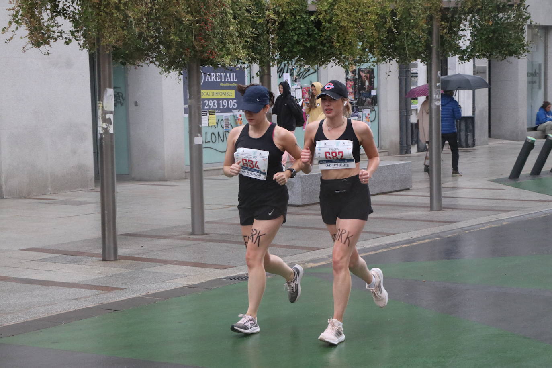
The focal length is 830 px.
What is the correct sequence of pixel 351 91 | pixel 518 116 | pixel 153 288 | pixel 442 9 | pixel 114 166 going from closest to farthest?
pixel 153 288, pixel 114 166, pixel 442 9, pixel 351 91, pixel 518 116

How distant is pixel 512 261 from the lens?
8414 millimetres

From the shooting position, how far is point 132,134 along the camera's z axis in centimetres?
1830

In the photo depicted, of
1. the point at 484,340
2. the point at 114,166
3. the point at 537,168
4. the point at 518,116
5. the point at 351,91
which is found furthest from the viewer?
the point at 518,116

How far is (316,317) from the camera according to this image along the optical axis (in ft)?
20.6

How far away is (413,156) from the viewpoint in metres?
24.0

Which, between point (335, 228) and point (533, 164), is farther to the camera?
point (533, 164)

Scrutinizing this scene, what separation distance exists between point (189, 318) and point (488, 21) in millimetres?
7490

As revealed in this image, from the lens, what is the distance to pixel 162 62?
395 inches

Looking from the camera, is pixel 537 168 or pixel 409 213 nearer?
pixel 409 213

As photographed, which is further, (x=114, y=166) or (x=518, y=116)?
(x=518, y=116)

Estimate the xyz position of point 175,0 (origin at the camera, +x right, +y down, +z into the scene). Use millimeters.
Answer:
(-1091, -1992, 8977)

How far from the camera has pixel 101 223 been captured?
8.84m

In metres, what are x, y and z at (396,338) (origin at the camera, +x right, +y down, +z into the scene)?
(0.82, 1.05, 5.62)

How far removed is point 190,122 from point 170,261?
2582 mm

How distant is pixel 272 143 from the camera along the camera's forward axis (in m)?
6.00

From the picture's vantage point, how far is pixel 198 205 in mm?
10492

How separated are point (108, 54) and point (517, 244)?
5.02 m

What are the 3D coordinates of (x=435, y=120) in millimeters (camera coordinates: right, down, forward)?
(2371, -942, 12328)

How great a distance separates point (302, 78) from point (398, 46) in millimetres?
9335

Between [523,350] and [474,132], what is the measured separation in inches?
873

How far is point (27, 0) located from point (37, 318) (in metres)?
3.53

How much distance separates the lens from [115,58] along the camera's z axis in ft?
33.2
